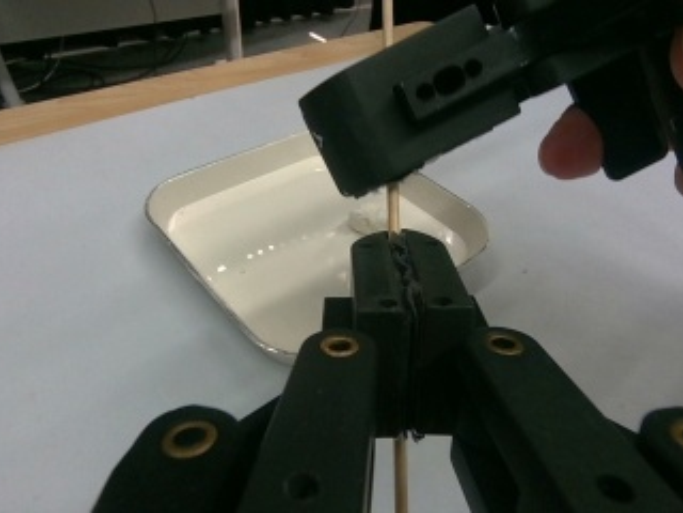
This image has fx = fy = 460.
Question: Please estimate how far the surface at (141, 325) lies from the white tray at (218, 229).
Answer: 72 mm

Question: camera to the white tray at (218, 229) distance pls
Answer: 266 mm

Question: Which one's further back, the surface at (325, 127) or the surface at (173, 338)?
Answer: the surface at (173, 338)

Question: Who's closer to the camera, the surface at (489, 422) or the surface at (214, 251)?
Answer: the surface at (489, 422)

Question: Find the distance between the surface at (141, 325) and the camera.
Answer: 218 mm

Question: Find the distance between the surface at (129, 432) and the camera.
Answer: 181 mm

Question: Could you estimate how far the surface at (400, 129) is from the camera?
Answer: 94 mm

